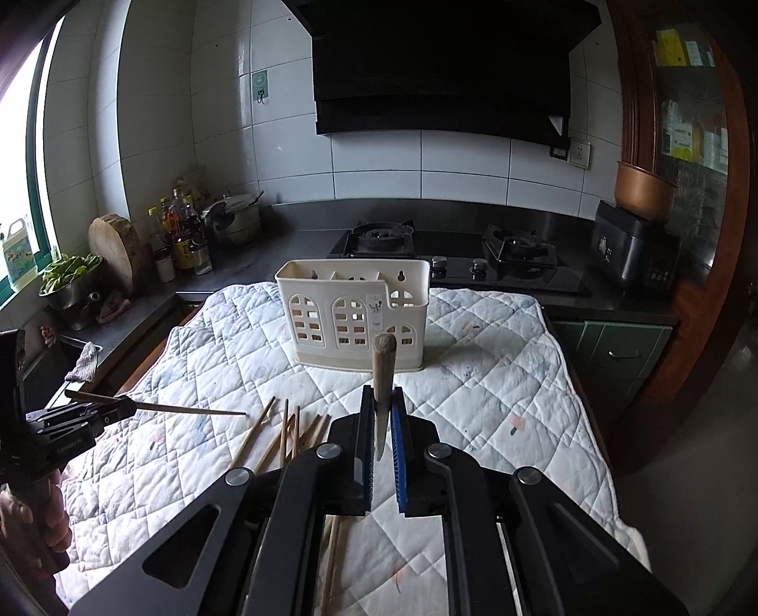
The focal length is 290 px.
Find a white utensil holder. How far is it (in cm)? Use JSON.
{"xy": [338, 302], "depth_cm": 35.8}
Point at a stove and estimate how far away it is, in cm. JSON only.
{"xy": [501, 259], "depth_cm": 78.2}
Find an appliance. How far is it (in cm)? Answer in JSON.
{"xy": [625, 259], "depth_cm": 60.1}
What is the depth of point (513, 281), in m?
0.698
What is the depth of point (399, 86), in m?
0.715
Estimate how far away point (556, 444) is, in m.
0.288
